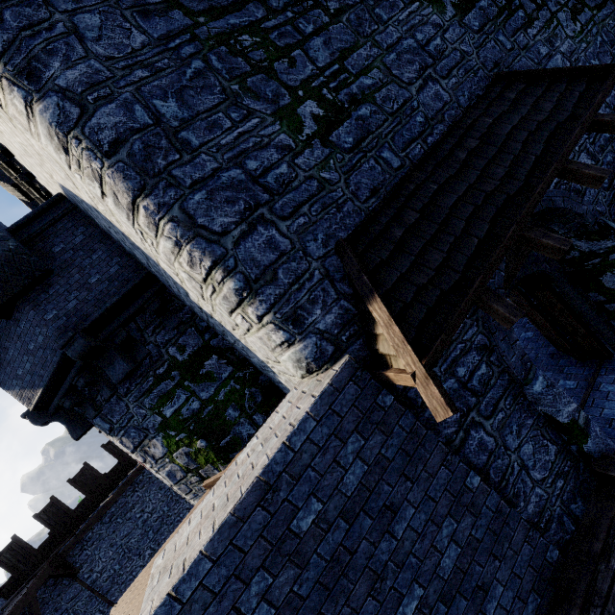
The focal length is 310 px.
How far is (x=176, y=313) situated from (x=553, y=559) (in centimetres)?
796

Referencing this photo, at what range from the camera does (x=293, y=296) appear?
3.46 m

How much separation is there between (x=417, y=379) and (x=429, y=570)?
7.43ft

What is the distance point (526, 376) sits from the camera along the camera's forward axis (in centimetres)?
411

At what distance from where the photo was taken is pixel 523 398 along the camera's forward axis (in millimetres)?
4195

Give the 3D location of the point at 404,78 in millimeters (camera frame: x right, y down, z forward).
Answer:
(1385, -3287, 4410)

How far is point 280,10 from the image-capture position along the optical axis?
155 inches

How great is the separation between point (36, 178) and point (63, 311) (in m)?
4.89

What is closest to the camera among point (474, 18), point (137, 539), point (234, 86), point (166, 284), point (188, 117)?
point (188, 117)

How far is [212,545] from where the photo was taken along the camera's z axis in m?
2.75

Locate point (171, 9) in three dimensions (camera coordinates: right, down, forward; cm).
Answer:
(-155, -341, 351)

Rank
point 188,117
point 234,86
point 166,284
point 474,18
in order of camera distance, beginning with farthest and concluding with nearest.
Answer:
point 166,284
point 474,18
point 234,86
point 188,117

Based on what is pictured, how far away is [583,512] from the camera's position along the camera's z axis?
166 inches

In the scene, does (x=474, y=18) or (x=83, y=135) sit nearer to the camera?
(x=83, y=135)

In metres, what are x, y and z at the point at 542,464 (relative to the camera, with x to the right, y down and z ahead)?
(3.15, 2.11, 4.13)

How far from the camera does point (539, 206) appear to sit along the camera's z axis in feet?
15.3

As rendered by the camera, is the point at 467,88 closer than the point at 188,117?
No

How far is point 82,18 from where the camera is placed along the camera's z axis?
3199mm

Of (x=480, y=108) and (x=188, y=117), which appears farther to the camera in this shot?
(x=480, y=108)

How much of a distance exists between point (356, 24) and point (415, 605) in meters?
7.17

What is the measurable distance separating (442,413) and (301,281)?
1925 millimetres

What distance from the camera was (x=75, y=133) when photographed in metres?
3.15

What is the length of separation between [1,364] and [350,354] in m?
8.72
